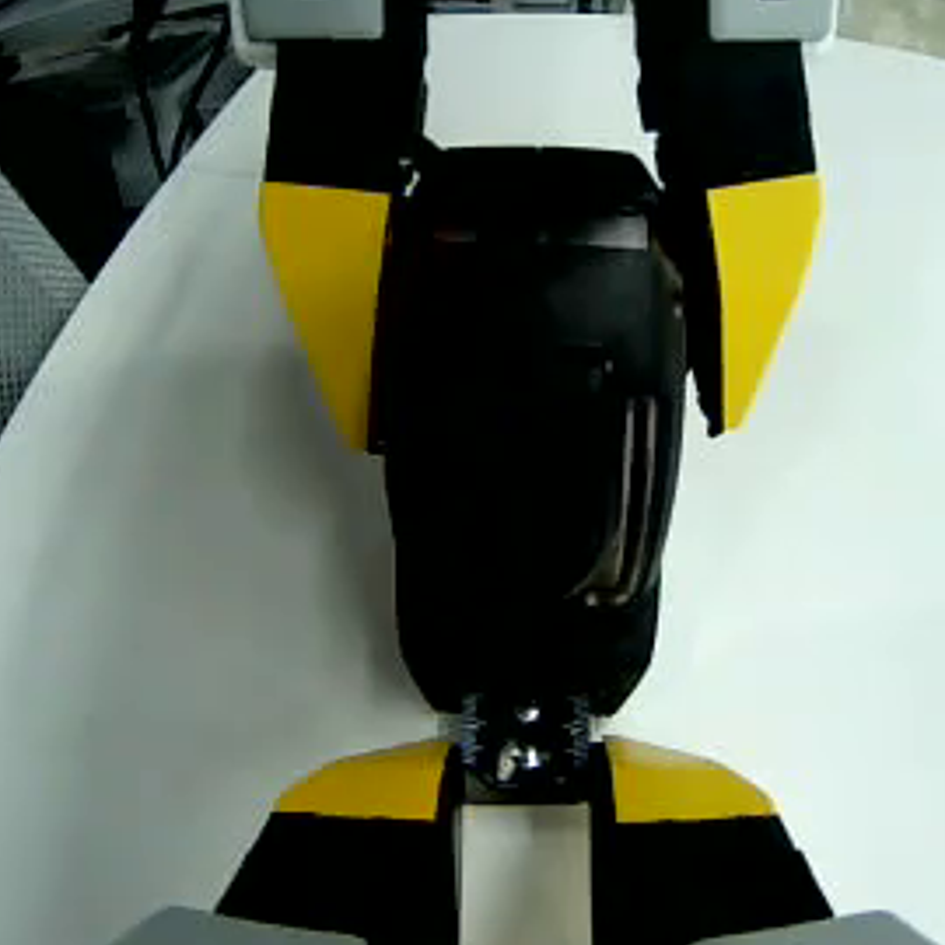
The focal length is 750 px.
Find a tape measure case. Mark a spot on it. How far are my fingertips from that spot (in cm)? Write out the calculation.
Where the fingertips would meet: at (525, 737), depth ≈ 12.5 cm
Tape measure case: at (537, 411), depth ≈ 9.6 cm
Ahead = object depth − fingertip depth = 9.6 − 12.5 = -2.9 cm
Right of the fingertips ≈ 0.0 cm
Down from the fingertips ≈ -6.0 cm
Total distance = √(ahead² + right² + down²) = √((-2.9)² + 0.0² + (-6.0)²) = 6.7 cm
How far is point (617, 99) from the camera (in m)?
0.329
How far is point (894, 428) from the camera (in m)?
0.186
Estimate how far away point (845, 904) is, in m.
0.103
